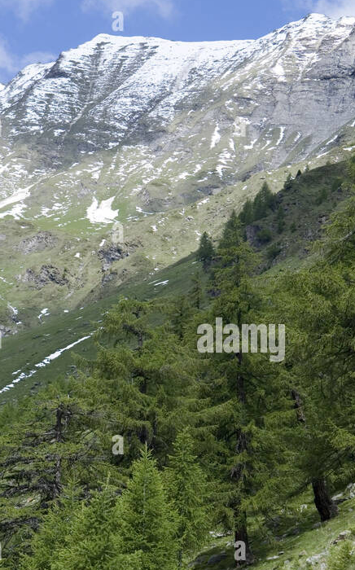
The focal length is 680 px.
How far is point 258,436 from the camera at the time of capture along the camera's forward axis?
38094 millimetres

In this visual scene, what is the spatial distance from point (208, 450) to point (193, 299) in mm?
18988

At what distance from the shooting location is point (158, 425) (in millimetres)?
41037

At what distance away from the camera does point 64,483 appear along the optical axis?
36.5 m

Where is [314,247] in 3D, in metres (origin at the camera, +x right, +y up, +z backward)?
(6.10, 1.63, -30.26)

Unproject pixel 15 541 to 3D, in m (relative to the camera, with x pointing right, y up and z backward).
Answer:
(-8.56, -13.45, -35.20)

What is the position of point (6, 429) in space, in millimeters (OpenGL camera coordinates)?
(-11081, -9455, -44605)

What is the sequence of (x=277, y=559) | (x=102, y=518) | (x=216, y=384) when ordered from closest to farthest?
1. (x=102, y=518)
2. (x=277, y=559)
3. (x=216, y=384)

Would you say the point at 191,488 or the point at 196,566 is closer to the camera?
the point at 191,488

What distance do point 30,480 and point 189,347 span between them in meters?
15.0

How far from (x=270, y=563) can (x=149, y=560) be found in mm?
11740

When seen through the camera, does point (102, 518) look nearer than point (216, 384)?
Yes

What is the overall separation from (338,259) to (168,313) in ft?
69.5

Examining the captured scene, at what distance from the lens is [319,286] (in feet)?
95.5

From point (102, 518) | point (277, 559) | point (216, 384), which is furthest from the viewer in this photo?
point (216, 384)

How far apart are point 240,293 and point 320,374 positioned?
478 inches

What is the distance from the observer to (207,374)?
4370cm

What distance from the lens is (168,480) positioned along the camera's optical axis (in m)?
34.3

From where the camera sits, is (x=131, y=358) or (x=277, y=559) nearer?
(x=277, y=559)

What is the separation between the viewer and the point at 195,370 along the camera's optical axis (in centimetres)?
4252

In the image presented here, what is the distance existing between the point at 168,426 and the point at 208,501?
6.03 metres

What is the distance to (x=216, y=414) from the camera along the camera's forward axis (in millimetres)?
38735

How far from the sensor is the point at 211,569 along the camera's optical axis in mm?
39716
